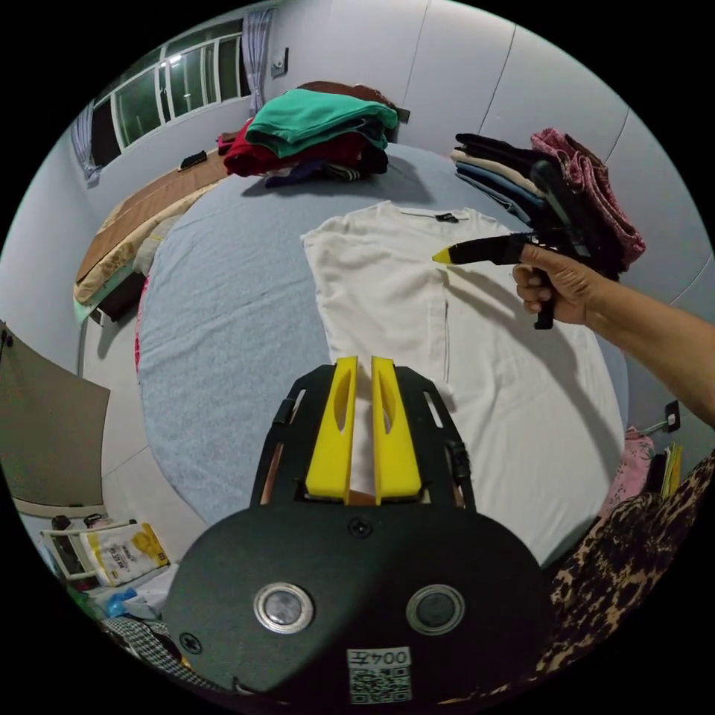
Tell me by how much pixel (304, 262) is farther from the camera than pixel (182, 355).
My estimate is 6.9 cm.
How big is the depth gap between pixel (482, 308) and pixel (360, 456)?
Estimated 9.2 cm.
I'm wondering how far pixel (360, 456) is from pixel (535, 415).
Straight line: 26.1 cm.
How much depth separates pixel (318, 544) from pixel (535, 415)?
Looks like 19.7 cm.
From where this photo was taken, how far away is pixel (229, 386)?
21.5 cm, roughly.
